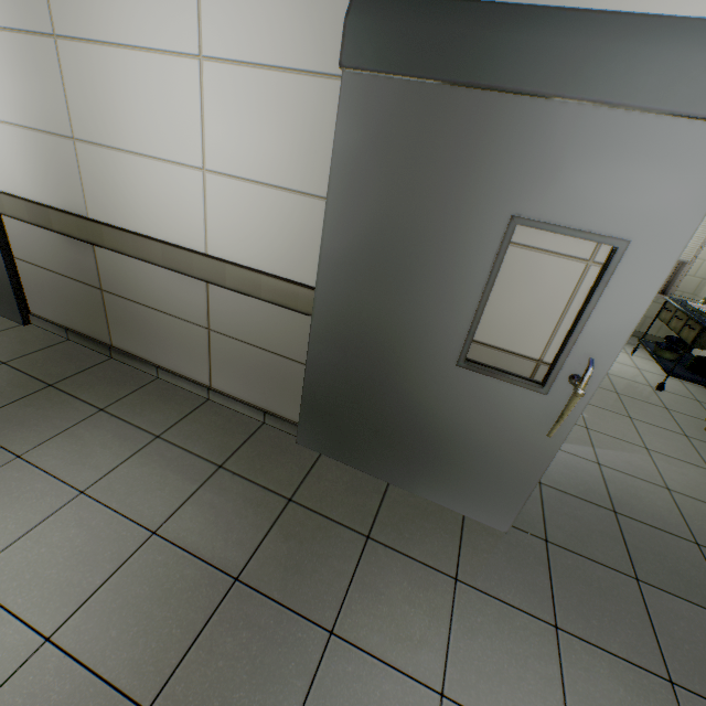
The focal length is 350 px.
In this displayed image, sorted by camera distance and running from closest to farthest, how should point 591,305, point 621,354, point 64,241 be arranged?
1. point 591,305
2. point 64,241
3. point 621,354

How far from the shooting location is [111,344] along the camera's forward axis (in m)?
2.94

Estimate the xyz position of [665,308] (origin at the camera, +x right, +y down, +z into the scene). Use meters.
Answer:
(4.09, -0.58, 4.62)

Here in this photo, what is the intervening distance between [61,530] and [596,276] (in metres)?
2.76

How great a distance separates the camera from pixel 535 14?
1190 mm

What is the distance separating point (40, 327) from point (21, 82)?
1.92 m

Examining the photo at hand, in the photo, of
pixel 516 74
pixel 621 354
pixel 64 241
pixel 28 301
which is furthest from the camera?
pixel 621 354

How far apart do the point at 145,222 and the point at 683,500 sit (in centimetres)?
434

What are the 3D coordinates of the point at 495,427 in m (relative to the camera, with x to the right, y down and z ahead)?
(0.76, 0.40, 1.88)

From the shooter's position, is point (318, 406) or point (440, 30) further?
point (318, 406)

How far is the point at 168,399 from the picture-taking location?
2.66 meters

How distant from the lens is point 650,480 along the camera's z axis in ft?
9.23

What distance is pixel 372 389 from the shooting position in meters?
2.08

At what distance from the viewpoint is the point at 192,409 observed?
2615mm

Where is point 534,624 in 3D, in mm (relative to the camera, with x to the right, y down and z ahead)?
(892, 1336, 1734)

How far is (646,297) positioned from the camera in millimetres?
1410

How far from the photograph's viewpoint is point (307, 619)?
1.59 meters

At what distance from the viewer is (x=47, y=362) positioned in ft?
9.18

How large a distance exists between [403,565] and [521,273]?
1598 millimetres

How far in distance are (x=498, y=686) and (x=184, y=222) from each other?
2844 mm

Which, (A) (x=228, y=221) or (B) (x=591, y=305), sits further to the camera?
(A) (x=228, y=221)

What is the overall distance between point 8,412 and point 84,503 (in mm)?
1023

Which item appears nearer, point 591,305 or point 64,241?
point 591,305
